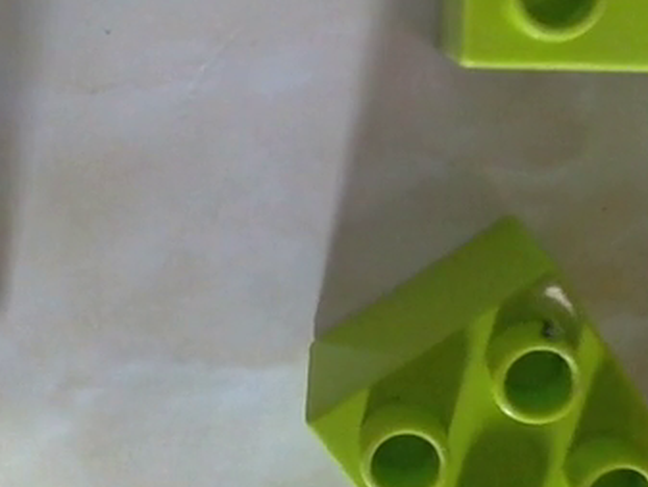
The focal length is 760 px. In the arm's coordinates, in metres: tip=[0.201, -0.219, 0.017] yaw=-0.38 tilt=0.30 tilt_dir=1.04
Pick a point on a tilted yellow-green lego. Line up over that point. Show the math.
Tilted yellow-green lego: at (520, 424)
Spot straight below the gripper: (347, 409)
Offset right in the image ~ 0.018 m
Offset up in the image ~ 0.006 m
Image right, in the arm's axes = (cos(yaw), sin(yaw)) = (cos(-0.38), sin(-0.38)) = (0.929, -0.371)
Image up, in the arm's axes = (-sin(yaw), cos(yaw)) = (0.371, 0.929)
Move = offset right * image right + offset up * image up = 0.018 * (0.929, -0.371) + 0.006 * (0.371, 0.929) = (0.019, -0.001) m
Goal = tip + move = (0.201, -0.219) + (0.019, -0.001) = (0.220, -0.220) m
Distance to move = sqrt(0.019**2 + (-0.001)**2) = 0.019 m
Lined up before the move (within 0.02 m)? 0.019 < 0.02, so yes
